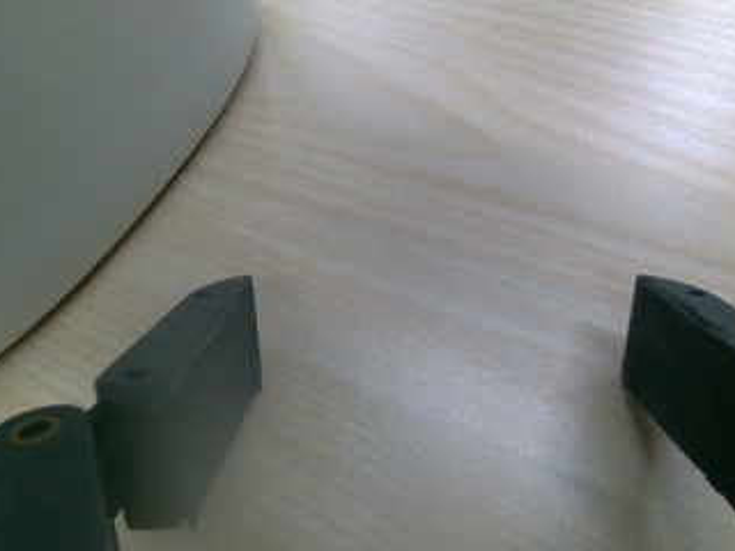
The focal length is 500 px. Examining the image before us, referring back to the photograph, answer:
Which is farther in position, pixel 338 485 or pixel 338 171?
pixel 338 171

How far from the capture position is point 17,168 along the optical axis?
4.30 inches

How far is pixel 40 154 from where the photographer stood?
0.369 feet

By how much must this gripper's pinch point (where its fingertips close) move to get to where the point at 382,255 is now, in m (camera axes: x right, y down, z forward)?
(-0.012, -0.013, 0.015)

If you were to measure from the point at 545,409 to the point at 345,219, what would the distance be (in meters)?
0.068

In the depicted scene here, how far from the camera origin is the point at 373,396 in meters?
0.111

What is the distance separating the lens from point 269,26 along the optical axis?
171 mm

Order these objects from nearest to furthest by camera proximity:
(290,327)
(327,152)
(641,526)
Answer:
(641,526) → (290,327) → (327,152)

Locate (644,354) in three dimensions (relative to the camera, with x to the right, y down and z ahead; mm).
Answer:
(49, 14, 84)

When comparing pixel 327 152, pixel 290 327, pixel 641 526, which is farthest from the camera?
pixel 327 152

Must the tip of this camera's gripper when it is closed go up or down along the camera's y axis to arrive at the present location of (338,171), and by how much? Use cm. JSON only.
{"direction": "up", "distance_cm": 3.8}

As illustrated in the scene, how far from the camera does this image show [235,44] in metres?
0.155

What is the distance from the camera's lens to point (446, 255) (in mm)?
126

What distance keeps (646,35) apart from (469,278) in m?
0.108

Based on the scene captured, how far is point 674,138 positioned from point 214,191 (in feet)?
0.429

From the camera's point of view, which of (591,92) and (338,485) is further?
(591,92)

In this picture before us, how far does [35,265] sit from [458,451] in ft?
0.351

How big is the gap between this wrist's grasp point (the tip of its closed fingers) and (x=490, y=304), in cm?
1.6

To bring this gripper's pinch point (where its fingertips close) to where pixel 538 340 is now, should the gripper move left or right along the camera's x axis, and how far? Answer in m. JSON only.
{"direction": "right", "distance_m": 0.024}

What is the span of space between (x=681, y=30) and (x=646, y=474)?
5.57 inches

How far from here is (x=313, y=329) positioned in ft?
0.392

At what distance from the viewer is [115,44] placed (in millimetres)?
119

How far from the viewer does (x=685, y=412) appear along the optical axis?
7.4 centimetres

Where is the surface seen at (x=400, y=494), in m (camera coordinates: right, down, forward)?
(0.007, 0.045, 0.102)

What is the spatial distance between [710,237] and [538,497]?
8.0 centimetres

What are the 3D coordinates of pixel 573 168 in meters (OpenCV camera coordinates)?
(0.057, -0.030, 0.135)
